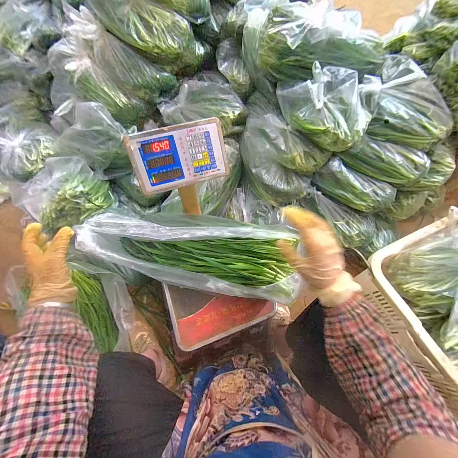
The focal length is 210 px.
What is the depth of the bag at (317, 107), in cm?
73.0
